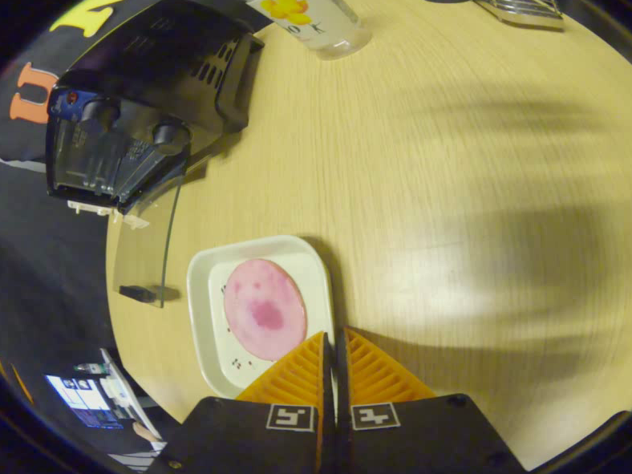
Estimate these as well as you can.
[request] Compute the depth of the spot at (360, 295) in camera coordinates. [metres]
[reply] I'd say 0.141 metres.
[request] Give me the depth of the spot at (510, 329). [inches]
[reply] 3.7 inches from the camera.
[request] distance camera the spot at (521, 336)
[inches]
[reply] Roughly 3.5 inches.
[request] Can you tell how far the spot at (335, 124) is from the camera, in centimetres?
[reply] Somewhere near 16.7 centimetres.
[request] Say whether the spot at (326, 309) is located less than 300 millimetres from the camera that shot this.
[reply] yes
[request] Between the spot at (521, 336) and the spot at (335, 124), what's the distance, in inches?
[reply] I'd say 7.5 inches.
